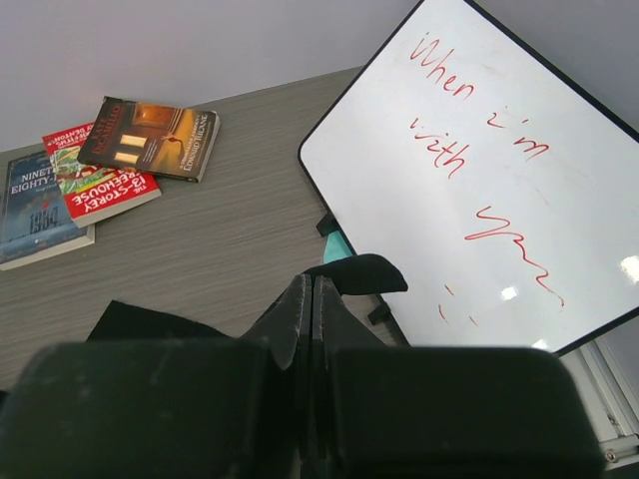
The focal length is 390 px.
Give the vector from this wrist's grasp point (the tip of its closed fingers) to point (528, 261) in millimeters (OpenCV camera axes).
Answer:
(203, 4, 225)

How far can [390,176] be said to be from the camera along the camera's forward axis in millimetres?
484

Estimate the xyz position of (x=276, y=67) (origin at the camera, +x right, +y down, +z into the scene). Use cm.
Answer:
(-7.8, -29.9, 67.7)

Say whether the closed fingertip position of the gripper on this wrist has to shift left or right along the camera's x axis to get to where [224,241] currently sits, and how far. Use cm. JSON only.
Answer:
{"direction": "left", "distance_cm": 13.8}

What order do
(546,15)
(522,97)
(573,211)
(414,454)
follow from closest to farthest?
(414,454), (573,211), (522,97), (546,15)

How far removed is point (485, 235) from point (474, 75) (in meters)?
0.178

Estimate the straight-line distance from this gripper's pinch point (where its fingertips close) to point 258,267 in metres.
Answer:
0.405

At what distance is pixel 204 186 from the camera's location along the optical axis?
0.620 meters

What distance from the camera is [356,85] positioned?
0.536 m

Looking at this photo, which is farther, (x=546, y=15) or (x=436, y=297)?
(x=546, y=15)

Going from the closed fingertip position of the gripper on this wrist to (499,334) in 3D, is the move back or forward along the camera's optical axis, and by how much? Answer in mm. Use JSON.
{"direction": "forward", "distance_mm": 234}

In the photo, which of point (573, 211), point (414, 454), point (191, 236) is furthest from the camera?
point (191, 236)

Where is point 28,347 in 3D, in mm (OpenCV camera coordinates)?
(-398, 148, 525)

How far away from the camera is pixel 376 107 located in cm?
51.0

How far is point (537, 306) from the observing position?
1.198ft

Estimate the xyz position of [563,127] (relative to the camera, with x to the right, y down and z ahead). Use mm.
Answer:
(230, -106, 367)

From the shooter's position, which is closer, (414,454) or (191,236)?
(414,454)

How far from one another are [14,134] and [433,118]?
711mm

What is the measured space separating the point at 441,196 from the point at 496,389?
42.8 cm

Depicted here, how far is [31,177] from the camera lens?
64.6 cm

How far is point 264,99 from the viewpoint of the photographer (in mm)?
697

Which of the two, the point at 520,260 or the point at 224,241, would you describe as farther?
the point at 224,241

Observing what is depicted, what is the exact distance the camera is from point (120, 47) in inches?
23.24

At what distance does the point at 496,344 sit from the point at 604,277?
0.113m

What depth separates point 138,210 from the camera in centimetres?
61.3

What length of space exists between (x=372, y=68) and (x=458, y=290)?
31.2cm

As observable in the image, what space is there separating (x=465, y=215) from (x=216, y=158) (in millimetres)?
414
